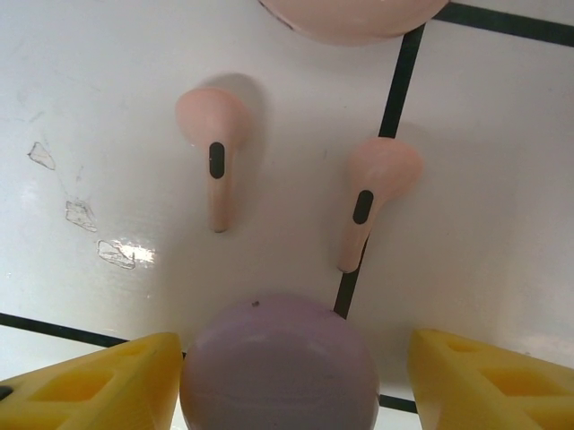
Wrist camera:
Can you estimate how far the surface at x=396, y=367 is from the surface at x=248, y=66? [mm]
roughly 88 mm

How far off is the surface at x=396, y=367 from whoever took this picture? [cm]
roughly 9.8 cm

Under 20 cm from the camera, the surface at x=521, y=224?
yes

